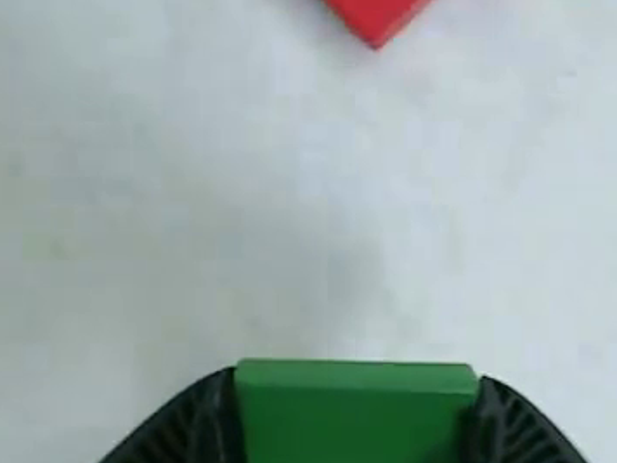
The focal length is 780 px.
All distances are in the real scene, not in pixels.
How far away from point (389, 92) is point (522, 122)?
23 mm

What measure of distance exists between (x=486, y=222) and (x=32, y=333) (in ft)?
0.292

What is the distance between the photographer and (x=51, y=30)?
135 mm

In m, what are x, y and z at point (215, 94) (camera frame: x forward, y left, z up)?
(0.136, 0.016, 0.023)

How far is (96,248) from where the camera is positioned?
0.147 metres

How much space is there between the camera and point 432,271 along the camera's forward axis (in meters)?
0.142

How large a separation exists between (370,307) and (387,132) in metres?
0.033

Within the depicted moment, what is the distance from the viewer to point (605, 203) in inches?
5.34

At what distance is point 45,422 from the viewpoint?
0.160 meters

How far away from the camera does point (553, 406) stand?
14.9cm

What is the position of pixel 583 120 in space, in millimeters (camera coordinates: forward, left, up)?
(132, -46, 19)

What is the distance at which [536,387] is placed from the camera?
0.484 feet

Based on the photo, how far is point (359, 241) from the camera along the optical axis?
0.142 metres

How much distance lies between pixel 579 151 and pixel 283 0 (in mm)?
56

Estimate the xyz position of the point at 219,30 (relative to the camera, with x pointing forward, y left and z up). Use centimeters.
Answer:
(13.3, 1.5, 3.3)

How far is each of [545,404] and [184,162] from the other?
0.270 feet

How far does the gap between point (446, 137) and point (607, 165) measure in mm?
28

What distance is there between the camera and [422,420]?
0.118m
